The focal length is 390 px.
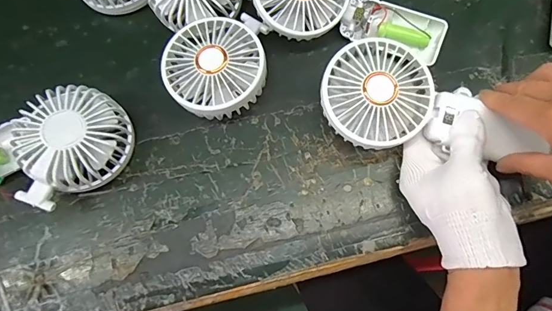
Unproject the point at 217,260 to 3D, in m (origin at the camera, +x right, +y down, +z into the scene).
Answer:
(-0.047, 0.086, 0.331)

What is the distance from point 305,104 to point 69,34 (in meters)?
0.25

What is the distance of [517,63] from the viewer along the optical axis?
1.125 feet

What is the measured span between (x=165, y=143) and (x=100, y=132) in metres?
0.06

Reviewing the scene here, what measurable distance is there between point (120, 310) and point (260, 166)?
0.16 meters

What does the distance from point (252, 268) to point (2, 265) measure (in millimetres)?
214

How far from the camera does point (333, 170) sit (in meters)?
0.34

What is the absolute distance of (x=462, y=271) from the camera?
254 millimetres

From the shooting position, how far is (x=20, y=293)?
13.55 inches

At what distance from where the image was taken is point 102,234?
13.62 inches

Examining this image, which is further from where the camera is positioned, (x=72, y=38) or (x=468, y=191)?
(x=72, y=38)

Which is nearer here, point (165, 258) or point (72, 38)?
point (165, 258)

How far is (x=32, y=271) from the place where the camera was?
34.5 centimetres

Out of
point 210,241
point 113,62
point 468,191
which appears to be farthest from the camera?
point 113,62

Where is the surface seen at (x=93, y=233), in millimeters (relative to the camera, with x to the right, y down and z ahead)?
(-154, 65, 346)

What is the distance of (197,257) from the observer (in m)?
0.33

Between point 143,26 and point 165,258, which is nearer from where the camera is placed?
point 165,258

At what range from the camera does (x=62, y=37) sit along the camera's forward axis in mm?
399

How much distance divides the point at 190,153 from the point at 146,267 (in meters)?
0.10

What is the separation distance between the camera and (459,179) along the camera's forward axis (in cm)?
26.1

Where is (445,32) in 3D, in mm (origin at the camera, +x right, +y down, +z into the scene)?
(157, -114, 341)

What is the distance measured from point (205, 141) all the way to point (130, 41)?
13.5 cm

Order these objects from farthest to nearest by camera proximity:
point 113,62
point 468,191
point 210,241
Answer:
point 113,62 → point 210,241 → point 468,191
